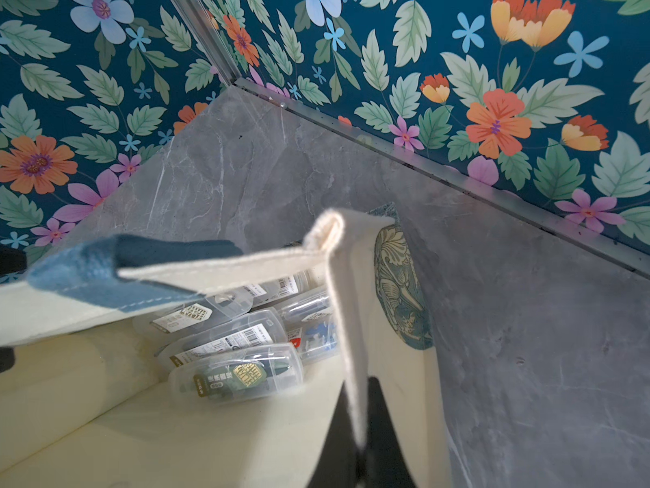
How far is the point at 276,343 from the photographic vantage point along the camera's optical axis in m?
0.24

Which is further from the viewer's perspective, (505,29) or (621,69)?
(505,29)

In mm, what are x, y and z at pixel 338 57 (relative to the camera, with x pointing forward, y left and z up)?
(370, -19, 239)

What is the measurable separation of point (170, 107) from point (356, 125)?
42.8cm

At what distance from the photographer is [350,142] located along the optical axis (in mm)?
442

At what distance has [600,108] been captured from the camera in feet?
0.66

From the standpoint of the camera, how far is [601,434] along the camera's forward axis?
0.701 ft

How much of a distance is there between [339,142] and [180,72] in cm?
40.0

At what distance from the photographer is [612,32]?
16.7 cm

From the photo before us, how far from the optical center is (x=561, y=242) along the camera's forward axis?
28.3 cm

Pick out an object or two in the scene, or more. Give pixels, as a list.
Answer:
- canvas bag [220, 264]

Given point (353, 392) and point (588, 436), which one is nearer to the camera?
point (353, 392)

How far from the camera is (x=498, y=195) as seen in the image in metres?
0.33

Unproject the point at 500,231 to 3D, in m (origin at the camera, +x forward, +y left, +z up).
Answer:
(0.309, -0.212, 0.014)

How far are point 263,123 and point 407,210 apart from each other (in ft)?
1.08

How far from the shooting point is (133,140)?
1.981 ft

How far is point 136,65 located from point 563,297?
0.77 metres

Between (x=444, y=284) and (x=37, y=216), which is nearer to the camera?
(x=444, y=284)
